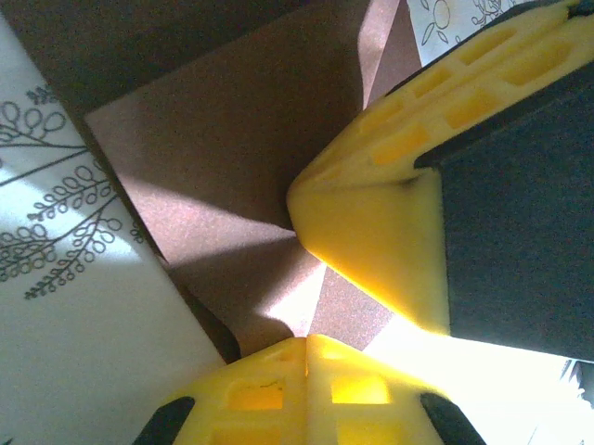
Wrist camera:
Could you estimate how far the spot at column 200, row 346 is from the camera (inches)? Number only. 3.1
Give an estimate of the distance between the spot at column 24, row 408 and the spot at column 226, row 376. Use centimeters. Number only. 3.4
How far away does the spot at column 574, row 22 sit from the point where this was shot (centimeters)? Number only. 5.8
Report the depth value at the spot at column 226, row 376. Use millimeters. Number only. 72
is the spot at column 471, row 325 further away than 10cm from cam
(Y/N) N.
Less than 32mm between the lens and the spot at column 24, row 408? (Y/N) N.
